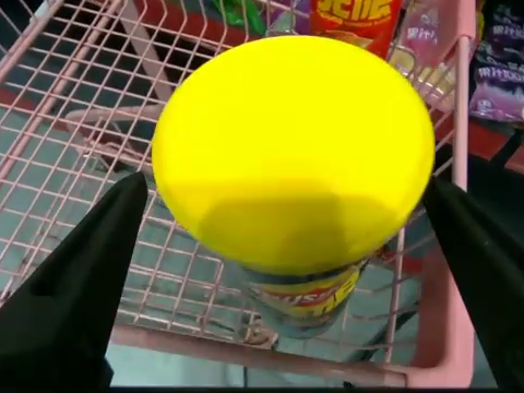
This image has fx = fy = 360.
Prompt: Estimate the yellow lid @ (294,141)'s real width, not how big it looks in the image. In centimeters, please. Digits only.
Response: 6.9

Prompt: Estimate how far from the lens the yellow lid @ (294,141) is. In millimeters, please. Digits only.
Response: 86

